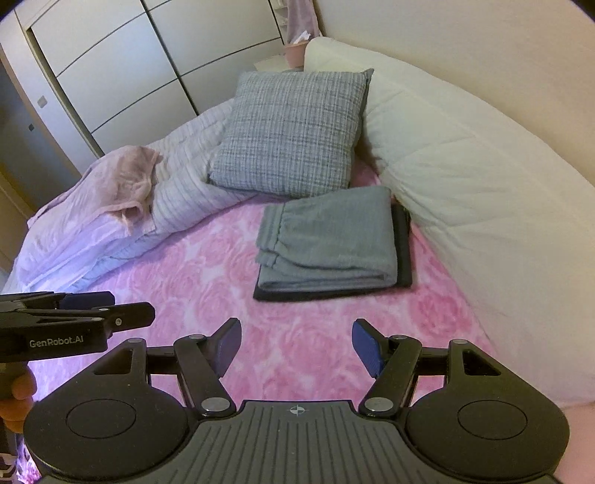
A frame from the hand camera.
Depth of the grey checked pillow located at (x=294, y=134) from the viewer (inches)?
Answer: 26.1 in.
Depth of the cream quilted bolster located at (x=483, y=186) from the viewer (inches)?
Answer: 15.2 in.
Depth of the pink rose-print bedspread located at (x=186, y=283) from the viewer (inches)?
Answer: 28.0 in.
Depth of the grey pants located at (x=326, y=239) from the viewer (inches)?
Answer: 22.5 in.
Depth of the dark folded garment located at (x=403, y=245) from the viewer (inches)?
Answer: 21.5 in.
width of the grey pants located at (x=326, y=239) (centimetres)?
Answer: 29.1 cm.
